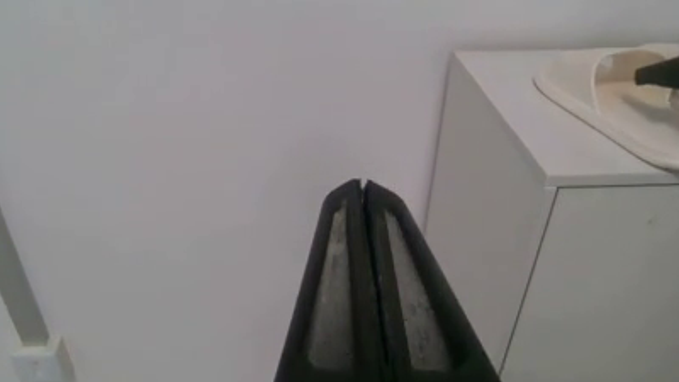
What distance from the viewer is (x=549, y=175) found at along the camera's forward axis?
448 mm

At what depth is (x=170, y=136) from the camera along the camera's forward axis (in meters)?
0.719

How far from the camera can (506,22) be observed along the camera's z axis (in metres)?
0.704

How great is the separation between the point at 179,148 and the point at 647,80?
538 mm

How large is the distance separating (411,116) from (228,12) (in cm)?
26.8

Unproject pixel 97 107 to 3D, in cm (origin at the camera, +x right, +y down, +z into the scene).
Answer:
(-30.5, -10.4, 68.6)

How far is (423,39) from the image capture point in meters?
0.700

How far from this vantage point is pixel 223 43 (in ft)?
2.190

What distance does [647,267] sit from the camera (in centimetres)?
51.2

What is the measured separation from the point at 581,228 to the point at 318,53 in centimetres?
37.4

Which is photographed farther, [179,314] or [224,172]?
[179,314]

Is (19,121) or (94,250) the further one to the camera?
(94,250)

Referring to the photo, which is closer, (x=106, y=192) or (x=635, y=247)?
(x=635, y=247)

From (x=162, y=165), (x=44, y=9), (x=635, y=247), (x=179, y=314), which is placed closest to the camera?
(x=635, y=247)

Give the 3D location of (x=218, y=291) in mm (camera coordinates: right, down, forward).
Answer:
(-195, 160, 864)

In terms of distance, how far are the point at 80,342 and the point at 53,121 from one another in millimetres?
400

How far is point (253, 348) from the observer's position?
0.944 meters

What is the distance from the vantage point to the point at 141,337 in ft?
2.946

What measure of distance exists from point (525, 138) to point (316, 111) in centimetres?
30.6

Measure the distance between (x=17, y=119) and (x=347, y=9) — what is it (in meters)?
0.432

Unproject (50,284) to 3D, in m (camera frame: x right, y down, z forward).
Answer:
(-0.446, 0.143, 0.819)

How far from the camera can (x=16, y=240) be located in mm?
770

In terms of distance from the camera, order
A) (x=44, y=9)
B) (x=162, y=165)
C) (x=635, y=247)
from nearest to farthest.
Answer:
1. (x=635, y=247)
2. (x=44, y=9)
3. (x=162, y=165)
